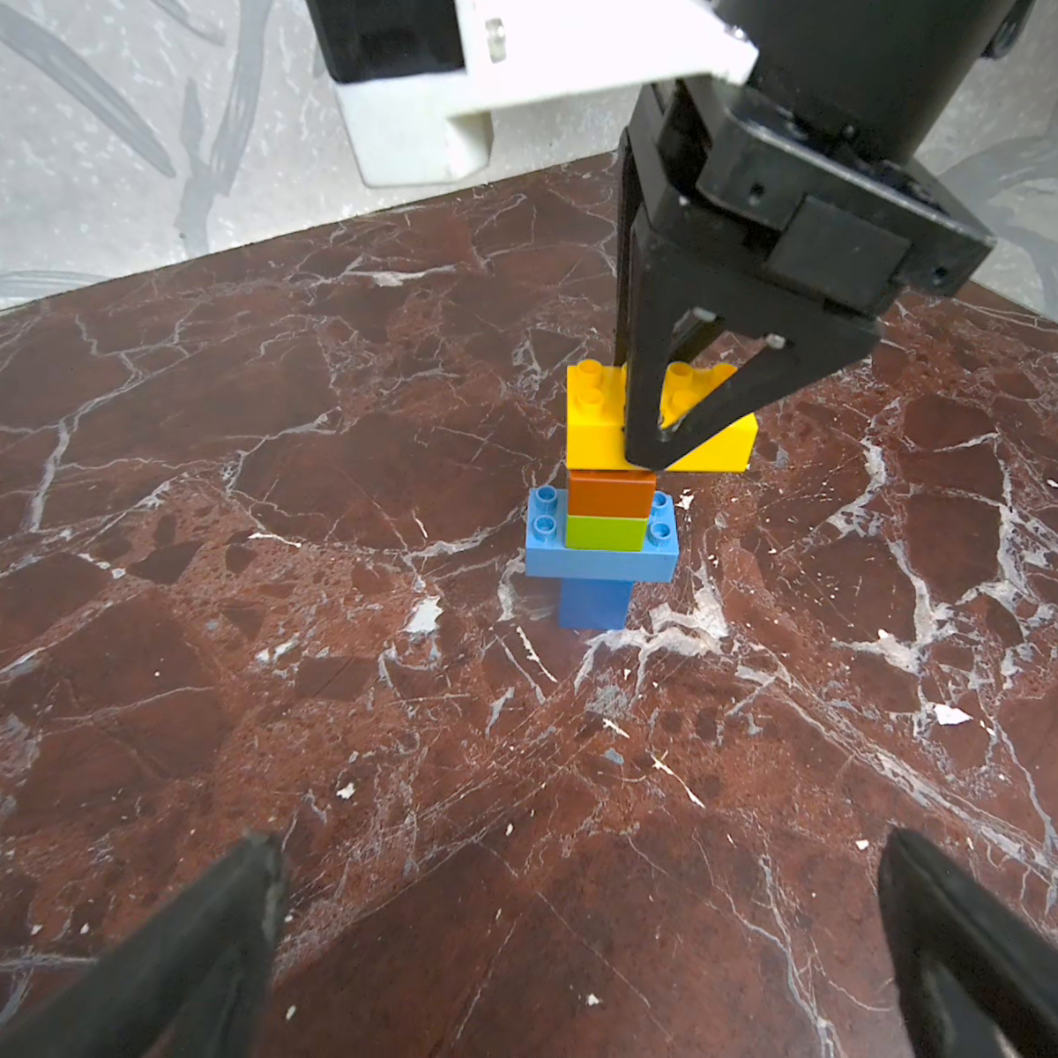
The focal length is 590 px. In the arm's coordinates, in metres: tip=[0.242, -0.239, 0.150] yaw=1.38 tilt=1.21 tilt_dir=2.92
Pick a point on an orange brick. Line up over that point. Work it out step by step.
Orange brick: at (612, 492)
Going straight down, the gripper lands at: (549, 985)
Offset right in the picture: about 0.015 m
Offset up in the picture: about 0.128 m
Picture right, in the arm's axes = (cos(yaw), sin(yaw)) = (cos(1.38), sin(1.38)) = (0.190, 0.982)
Picture up, in the arm's axes = (-sin(yaw), cos(yaw)) = (-0.982, 0.190)
Move = offset right * picture right + offset up * picture up = 0.015 * (0.190, 0.982) + 0.128 * (-0.982, 0.190) = (-0.123, 0.039) m
New position = tip + move = (0.242, -0.239) + (-0.123, 0.039) = (0.119, -0.200) m
Distance to move = sqrt((-0.123)^2 + 0.039^2) = 0.129 m
Lined up before moving (within 0.02 m)? 0.129 >= 0.02, so no
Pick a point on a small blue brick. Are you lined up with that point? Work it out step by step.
Small blue brick: at (594, 607)
Going straight down, the gripper lands at: (549, 985)
Offset right in the picture: about 0.015 m
Offset up in the picture: about 0.132 m
Picture right, in the arm's axes = (cos(yaw), sin(yaw)) = (cos(1.38), sin(1.38)) = (0.190, 0.982)
Picture up, in the arm's axes = (-sin(yaw), cos(yaw)) = (-0.982, 0.190)
Move = offset right * picture right + offset up * picture up = 0.015 * (0.190, 0.982) + 0.132 * (-0.982, 0.190) = (-0.127, 0.040) m
New position = tip + move = (0.242, -0.239) + (-0.127, 0.040) = (0.115, -0.199) m
Distance to move = sqrt((-0.127)^2 + 0.040^2) = 0.133 m
Lined up (within 0.02 m)? 0.133 >= 0.02, so no
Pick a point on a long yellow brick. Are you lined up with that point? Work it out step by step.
Long yellow brick: at (594, 424)
Going straight down, the gripper lands at: (549, 985)
Offset right in the picture: about 0.006 m
Offset up in the picture: about 0.131 m
Picture right, in the arm's axes = (cos(yaw), sin(yaw)) = (cos(1.38), sin(1.38)) = (0.190, 0.982)
Picture up, in the arm's axes = (-sin(yaw), cos(yaw)) = (-0.982, 0.190)
Move = offset right * picture right + offset up * picture up = 0.006 * (0.190, 0.982) + 0.131 * (-0.982, 0.190) = (-0.128, 0.031) m
New position = tip + move = (0.242, -0.239) + (-0.128, 0.031) = (0.114, -0.208) m
Distance to move = sqrt((-0.128)^2 + 0.031^2) = 0.132 m
Lined up (within 0.02 m)? 0.132 >= 0.02, so no
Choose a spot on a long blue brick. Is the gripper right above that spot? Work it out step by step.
Long blue brick: at (544, 560)
Going straight down, the gripper lands at: (549, 985)
Offset right in the picture: about -0.009 m
Offset up in the picture: about 0.129 m
Picture right, in the arm's axes = (cos(yaw), sin(yaw)) = (cos(1.38), sin(1.38)) = (0.190, 0.982)
Picture up, in the arm's axes = (-sin(yaw), cos(yaw)) = (-0.982, 0.190)
Move = offset right * picture right + offset up * picture up = -0.009 * (0.190, 0.982) + 0.129 * (-0.982, 0.190) = (-0.128, 0.016) m
New position = tip + move = (0.242, -0.239) + (-0.128, 0.016) = (0.114, -0.223) m
Distance to move = sqrt((-0.128)^2 + 0.016^2) = 0.129 m
Lined up (within 0.02 m)? 0.129 >= 0.02, so no
